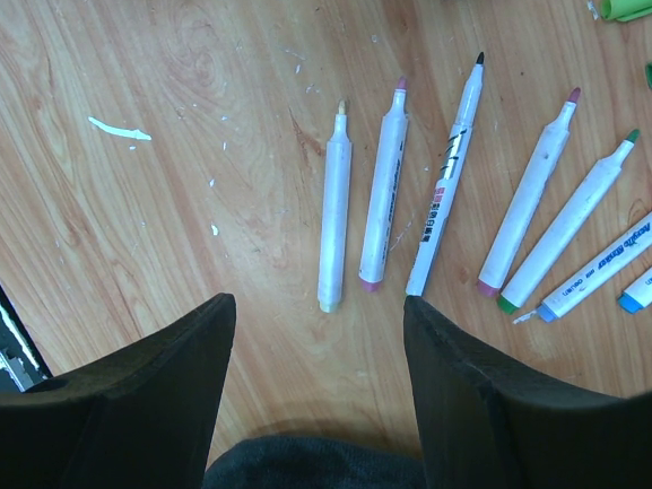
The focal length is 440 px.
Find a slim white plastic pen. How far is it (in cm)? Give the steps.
Location: (338, 155)
Edge pixels: (328, 312), (342, 100)
Size in pixels = sqrt((342 - 328)**2 + (312 - 100)**2) = 212 px
Actual size ~ 11.2 cm
Depth = focal length * actual size / size in pixels = 440 * 11.2 / 212 = 23.2 cm
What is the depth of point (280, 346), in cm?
26.3
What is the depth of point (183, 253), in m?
0.249
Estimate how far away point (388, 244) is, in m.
0.237
